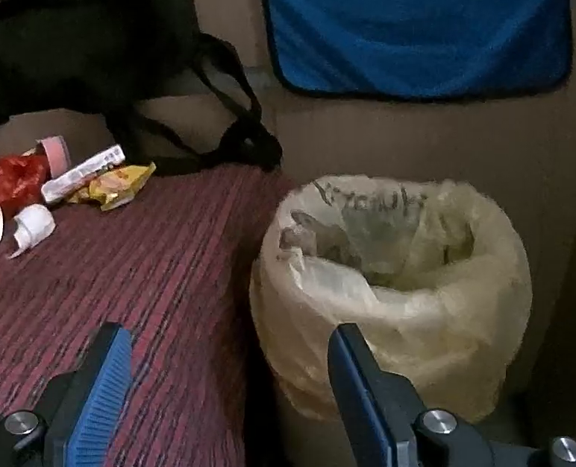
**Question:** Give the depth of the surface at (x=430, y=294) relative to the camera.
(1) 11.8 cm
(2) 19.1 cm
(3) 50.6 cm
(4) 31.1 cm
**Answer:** 4

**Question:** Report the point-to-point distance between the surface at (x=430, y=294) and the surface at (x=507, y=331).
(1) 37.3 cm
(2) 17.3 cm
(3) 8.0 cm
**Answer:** 3

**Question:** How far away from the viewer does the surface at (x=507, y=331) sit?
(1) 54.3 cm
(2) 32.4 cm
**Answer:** 2

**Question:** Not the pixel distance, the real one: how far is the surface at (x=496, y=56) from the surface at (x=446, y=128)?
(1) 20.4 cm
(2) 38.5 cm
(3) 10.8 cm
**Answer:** 3

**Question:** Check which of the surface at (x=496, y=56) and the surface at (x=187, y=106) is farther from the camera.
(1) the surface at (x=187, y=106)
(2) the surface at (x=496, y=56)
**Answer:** 1

